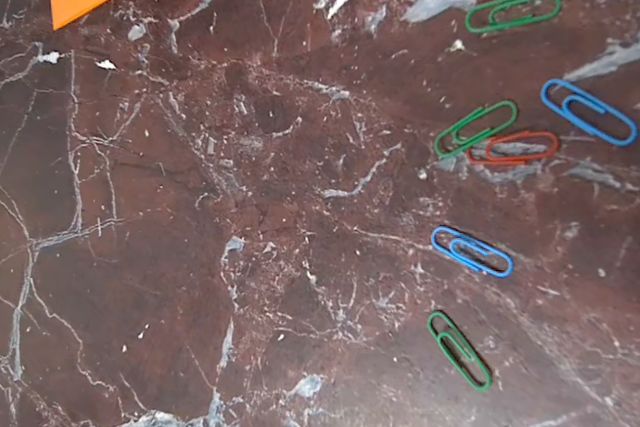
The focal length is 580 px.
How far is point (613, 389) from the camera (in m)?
0.167
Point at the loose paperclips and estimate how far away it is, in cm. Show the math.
Pixel: (510, 139)
Edge pixels: (469, 158), (559, 140)
Apparent size = √((559 − 469)² + (158 − 140)²) = 92 px
Real size ≈ 2.7 cm
Depth = focal length × real size / apparent size = 580 × 2.7 / 92 = 17.0 cm
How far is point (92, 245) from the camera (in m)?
0.310
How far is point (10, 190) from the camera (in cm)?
35.6
